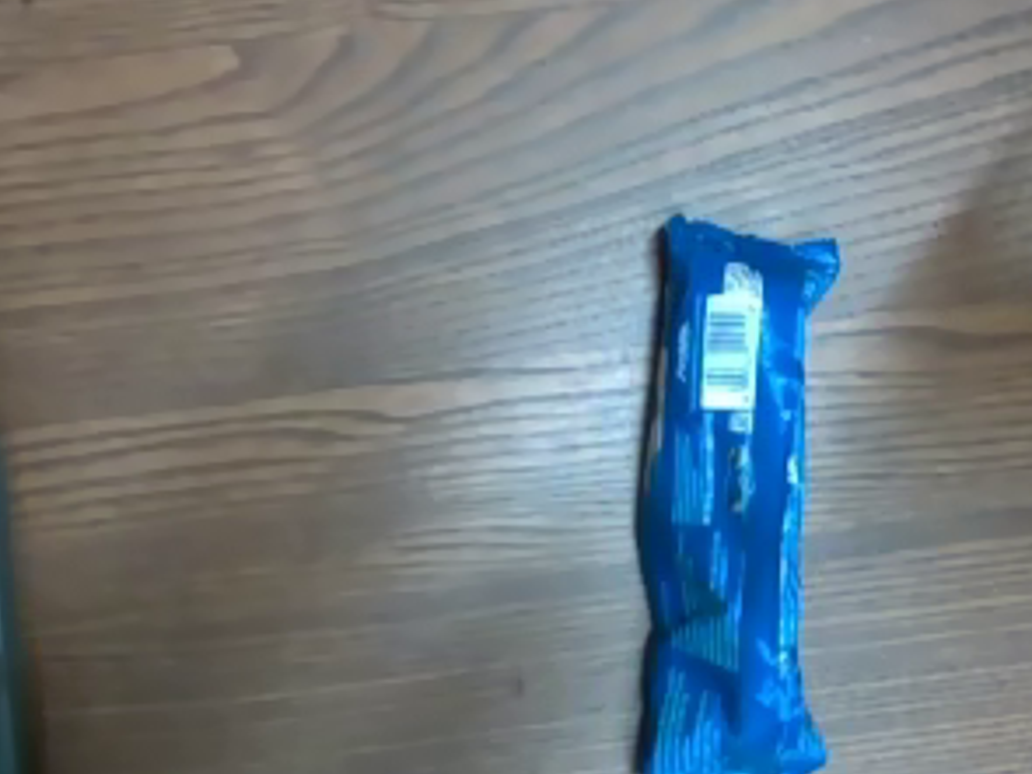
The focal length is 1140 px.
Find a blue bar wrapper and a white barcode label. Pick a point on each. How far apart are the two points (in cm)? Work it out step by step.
Blue bar wrapper: pixel (729, 733), depth ≈ 36.7 cm
White barcode label: pixel (729, 309), depth ≈ 37.0 cm
Gap across the image ≈ 13.7 cm
Depth gap = 37.0 − 36.7 = 0.3 cm
Straight-line distance = √(gap across the image² + depth gap²) = √(13.7² + 0.3²) = 13.7 cm
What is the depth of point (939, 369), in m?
0.40
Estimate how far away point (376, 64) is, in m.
0.40
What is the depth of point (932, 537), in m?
0.40
